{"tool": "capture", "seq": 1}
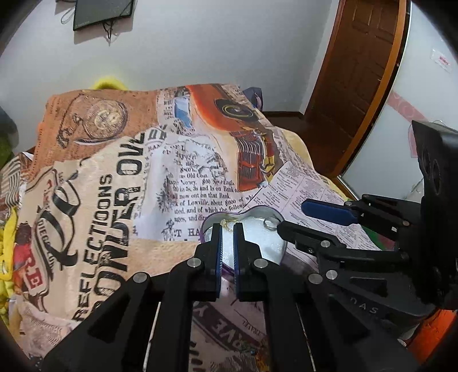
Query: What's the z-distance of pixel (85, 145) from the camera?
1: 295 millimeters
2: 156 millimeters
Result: 1: 295 millimeters
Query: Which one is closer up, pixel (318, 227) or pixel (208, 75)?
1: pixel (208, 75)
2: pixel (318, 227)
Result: 2: pixel (318, 227)
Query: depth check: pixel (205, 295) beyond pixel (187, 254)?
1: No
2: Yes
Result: 1: No
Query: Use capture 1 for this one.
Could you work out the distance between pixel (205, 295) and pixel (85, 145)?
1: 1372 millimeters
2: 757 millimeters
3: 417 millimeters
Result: 3: 417 millimeters
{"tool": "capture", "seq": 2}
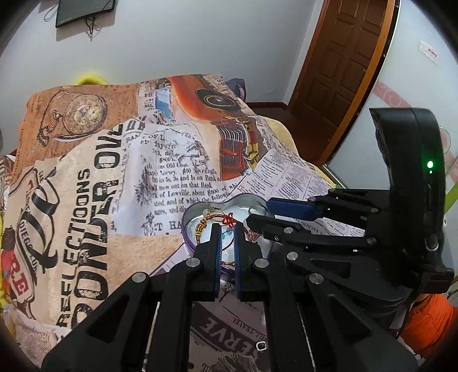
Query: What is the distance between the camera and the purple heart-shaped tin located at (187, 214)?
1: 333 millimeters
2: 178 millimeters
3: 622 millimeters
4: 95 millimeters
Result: 2: 178 millimeters
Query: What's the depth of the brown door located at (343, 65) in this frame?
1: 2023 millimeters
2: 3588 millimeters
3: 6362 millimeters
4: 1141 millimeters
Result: 4: 1141 millimeters
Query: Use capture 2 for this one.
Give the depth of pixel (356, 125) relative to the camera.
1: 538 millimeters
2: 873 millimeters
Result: 2: 873 millimeters
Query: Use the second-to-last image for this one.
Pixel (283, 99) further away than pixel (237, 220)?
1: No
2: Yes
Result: 2: Yes
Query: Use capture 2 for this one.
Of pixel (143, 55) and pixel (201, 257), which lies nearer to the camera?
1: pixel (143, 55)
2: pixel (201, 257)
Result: 2: pixel (201, 257)
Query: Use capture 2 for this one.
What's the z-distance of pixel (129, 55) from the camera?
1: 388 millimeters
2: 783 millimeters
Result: 2: 783 millimeters
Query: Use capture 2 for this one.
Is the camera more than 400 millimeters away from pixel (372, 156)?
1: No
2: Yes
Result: 2: Yes
